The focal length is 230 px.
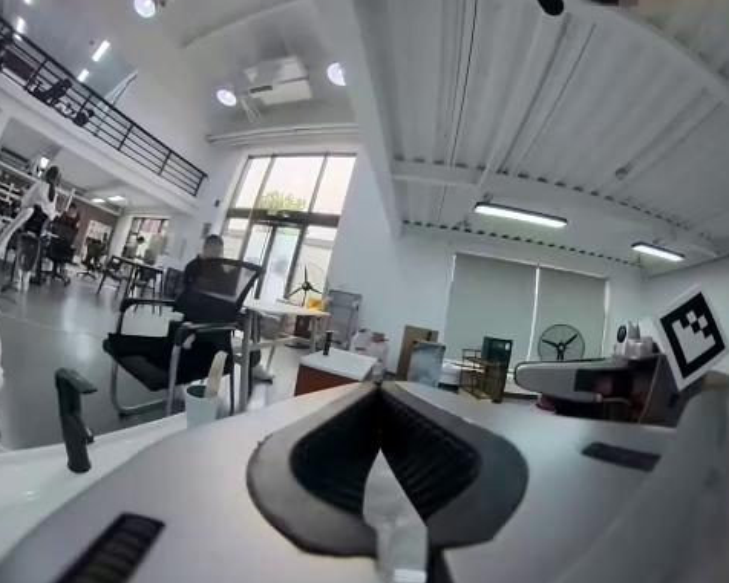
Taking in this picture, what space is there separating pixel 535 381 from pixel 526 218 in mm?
2840

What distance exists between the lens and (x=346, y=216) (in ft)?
14.444

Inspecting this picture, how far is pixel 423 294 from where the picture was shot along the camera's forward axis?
3.979 meters

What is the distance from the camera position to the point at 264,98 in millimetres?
4153

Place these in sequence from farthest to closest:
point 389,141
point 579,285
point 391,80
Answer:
point 579,285, point 389,141, point 391,80

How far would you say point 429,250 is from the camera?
158.64 inches

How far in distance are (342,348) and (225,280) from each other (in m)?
3.004

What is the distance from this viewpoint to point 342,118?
4182mm

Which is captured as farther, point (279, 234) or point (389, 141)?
point (279, 234)

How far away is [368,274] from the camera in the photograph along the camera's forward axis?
4.197 meters

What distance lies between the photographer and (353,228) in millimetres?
4350

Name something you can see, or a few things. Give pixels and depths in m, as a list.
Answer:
- cup [204,404]: 0.425 m

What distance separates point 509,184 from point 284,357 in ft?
11.278

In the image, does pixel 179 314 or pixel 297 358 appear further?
pixel 297 358

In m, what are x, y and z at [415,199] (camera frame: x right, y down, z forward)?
(0.748, -1.346, 3.171)

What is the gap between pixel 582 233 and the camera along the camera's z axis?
9.091 ft

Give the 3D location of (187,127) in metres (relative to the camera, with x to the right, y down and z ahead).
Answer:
(-4.421, -3.879, 4.095)

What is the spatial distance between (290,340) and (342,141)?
459.2cm
